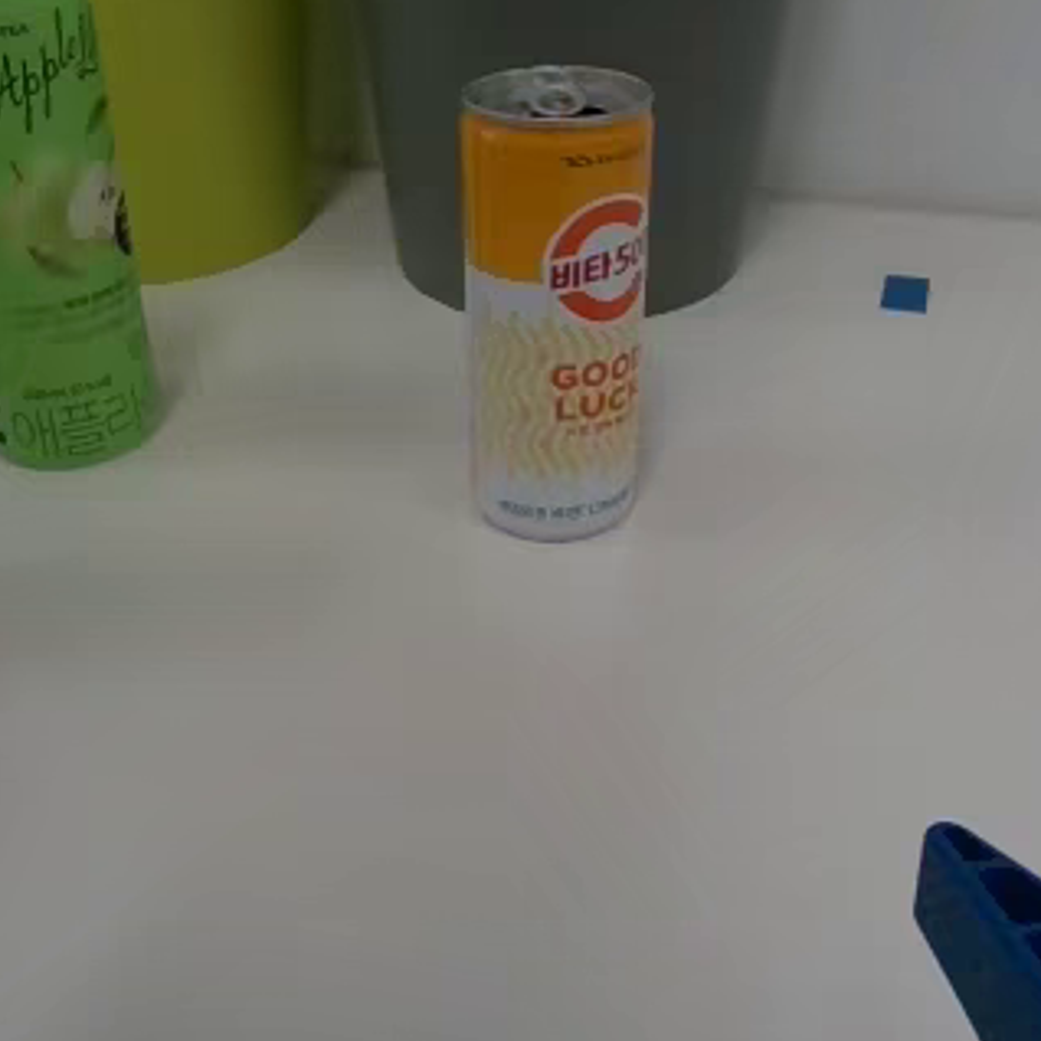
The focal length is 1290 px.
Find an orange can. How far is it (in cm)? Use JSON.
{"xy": [554, 184], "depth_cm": 33.8}
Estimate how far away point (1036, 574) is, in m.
0.383
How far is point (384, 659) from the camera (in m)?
0.359
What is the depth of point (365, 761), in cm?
32.7
